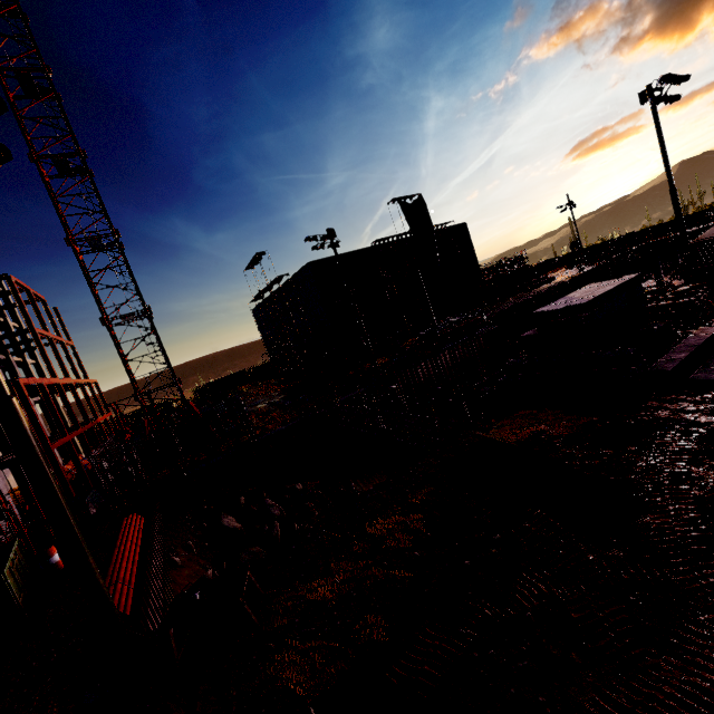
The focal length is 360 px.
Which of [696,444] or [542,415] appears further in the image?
[542,415]

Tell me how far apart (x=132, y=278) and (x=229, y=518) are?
1598cm

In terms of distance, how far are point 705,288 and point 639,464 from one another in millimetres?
12633

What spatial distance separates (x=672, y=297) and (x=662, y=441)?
10.1m

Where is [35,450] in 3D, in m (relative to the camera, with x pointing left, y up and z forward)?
(5.92, -1.71, 6.57)

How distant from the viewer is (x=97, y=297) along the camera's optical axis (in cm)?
2359

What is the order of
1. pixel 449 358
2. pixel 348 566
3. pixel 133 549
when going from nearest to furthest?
1. pixel 348 566
2. pixel 133 549
3. pixel 449 358

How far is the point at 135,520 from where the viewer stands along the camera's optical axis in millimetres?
13516

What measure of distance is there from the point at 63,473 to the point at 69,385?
13228 mm

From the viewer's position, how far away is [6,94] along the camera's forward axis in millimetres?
20234

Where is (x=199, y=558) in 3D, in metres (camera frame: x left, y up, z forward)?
(6.82, -8.70, 15.42)

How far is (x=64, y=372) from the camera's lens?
29578 millimetres

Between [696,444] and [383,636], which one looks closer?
[383,636]

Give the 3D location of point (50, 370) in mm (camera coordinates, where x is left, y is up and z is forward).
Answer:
(22357, -1018, 26062)

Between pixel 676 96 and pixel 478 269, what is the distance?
29529 millimetres

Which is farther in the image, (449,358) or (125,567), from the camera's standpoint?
(449,358)

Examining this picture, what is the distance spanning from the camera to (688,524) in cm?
591

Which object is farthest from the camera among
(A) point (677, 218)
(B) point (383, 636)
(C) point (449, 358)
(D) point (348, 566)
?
(C) point (449, 358)

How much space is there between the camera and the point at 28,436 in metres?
6.54

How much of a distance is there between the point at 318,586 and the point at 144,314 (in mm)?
21648

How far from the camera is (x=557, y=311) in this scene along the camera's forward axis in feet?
39.4

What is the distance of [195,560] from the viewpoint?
599 inches

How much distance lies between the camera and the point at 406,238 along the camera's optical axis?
4316 centimetres
